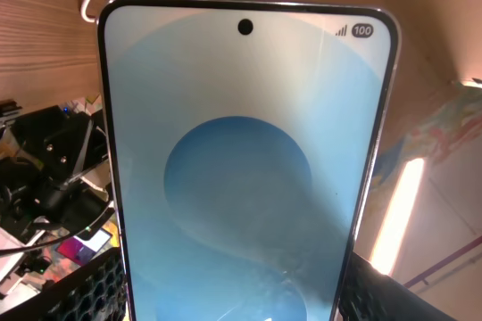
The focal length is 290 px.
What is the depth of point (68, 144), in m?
0.330
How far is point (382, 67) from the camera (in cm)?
6.8
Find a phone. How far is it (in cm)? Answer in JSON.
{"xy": [247, 83], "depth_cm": 7.0}
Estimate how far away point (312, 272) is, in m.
0.088
